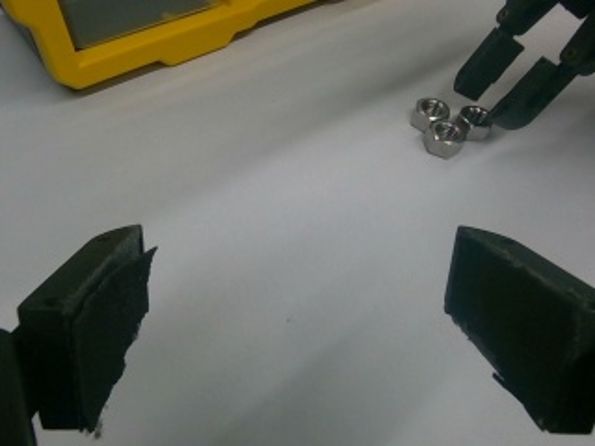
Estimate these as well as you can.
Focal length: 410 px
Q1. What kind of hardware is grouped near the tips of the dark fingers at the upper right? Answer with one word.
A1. Nuts

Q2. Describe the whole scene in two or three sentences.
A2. A pair of dark gripper jaws with worn, ragged edges frames a pale, mostly empty surface. Toward the upper right, three shiny metal hex nuts sit clustered together beside the dark fingers of another gripper. Part of a yellow-framed object is visible at the upper left.

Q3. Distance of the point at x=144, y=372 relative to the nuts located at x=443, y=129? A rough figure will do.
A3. ~22 cm

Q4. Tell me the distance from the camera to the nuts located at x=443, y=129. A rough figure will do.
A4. ~26 cm

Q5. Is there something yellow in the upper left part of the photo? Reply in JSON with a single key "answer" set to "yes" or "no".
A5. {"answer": "yes"}

